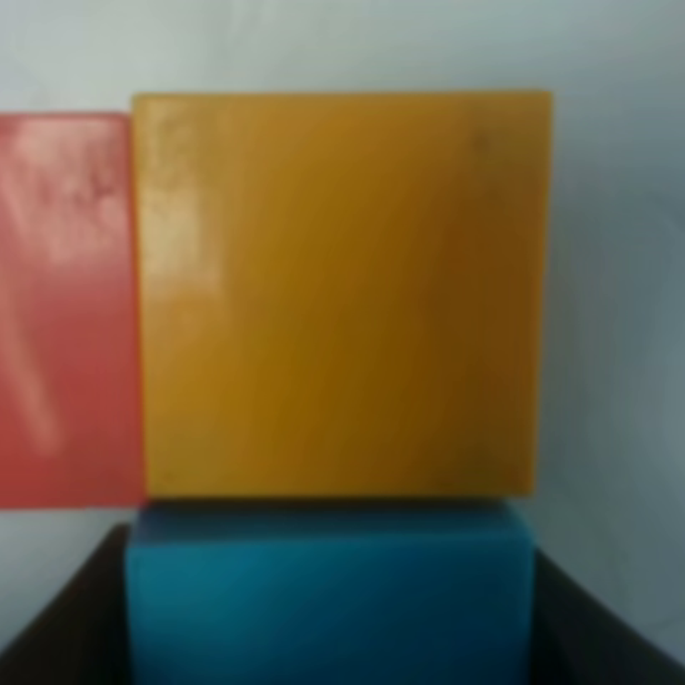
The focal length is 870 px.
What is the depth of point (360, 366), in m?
0.09
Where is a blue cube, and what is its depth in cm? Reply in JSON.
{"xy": [328, 594], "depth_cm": 9.4}
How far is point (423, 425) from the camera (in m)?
0.09
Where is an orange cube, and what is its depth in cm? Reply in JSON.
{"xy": [340, 293], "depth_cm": 9.0}
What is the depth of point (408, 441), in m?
0.09
